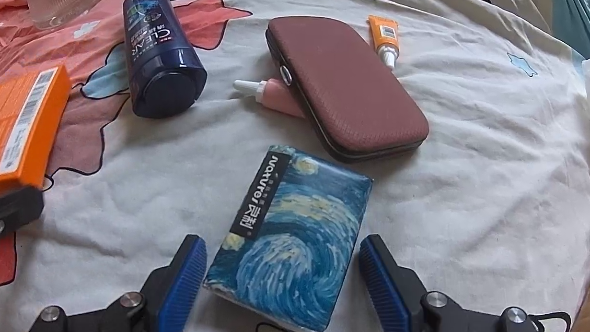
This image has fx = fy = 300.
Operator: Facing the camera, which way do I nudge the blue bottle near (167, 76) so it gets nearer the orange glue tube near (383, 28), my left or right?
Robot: left
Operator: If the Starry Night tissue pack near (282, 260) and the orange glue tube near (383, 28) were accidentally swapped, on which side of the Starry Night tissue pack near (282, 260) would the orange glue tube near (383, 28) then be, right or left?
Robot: left
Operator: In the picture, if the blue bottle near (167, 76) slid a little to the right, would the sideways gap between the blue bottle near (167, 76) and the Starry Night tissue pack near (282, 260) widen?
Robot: no
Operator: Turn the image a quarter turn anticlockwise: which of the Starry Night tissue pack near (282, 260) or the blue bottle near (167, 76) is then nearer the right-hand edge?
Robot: the Starry Night tissue pack
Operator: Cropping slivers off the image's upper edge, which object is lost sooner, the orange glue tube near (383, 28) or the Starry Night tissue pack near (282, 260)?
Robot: the orange glue tube
